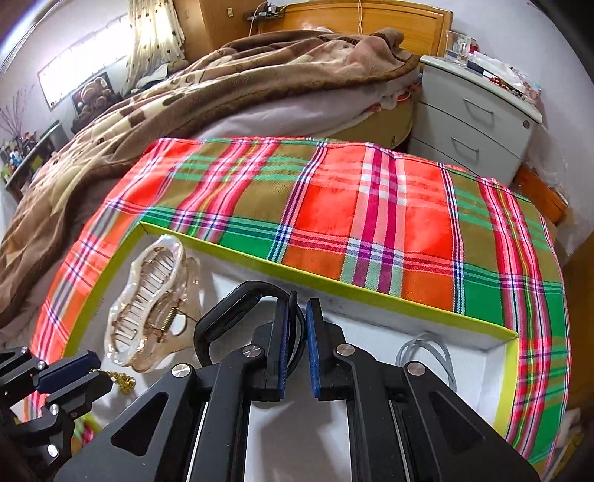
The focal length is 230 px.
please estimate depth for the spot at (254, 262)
125 mm
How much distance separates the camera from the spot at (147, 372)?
114 mm
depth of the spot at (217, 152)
244 mm
